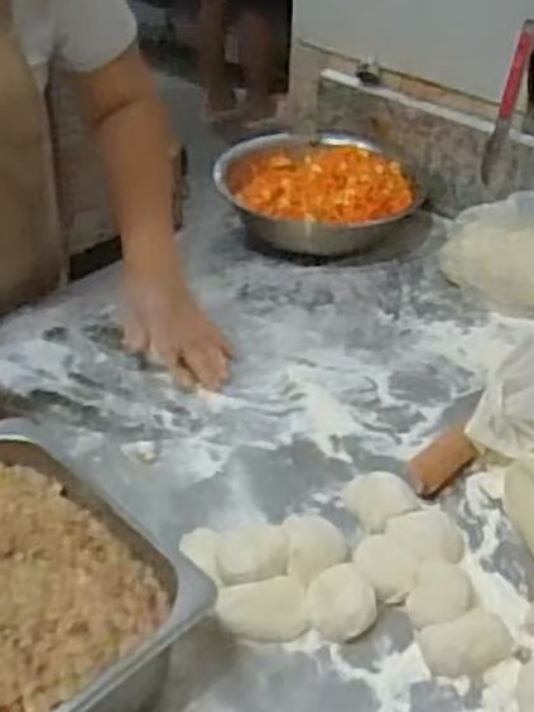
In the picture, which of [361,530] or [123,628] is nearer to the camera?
[123,628]

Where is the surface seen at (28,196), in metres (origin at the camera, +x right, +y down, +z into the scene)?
(-0.249, -0.172, 1.007)

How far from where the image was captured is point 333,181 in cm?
118.8

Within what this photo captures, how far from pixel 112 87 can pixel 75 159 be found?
0.299ft

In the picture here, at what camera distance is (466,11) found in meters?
1.100

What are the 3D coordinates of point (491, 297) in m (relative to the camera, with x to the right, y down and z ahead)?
(0.285, -0.075, 1.142)

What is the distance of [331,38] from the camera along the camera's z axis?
1272 mm

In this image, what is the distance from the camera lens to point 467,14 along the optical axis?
110.0cm

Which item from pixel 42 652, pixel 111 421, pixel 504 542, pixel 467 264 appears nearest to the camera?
pixel 42 652

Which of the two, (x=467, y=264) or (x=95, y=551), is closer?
(x=95, y=551)

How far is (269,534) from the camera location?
0.775 metres

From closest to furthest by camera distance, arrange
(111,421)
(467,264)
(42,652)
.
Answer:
1. (42,652)
2. (111,421)
3. (467,264)

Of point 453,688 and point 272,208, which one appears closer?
point 453,688

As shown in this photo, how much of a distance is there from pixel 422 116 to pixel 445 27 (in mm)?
123

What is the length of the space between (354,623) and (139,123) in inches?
24.42

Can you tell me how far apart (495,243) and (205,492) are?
0.511m

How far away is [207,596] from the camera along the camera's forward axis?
66.0 centimetres

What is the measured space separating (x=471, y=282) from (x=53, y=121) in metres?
0.533

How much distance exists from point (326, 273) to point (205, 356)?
9.08 inches

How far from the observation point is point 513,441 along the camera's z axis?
2.904 feet

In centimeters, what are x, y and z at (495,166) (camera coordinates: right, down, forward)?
(28.6, -23.9, 111.5)

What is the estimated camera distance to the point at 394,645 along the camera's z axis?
2.391ft

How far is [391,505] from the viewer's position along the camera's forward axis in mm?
824
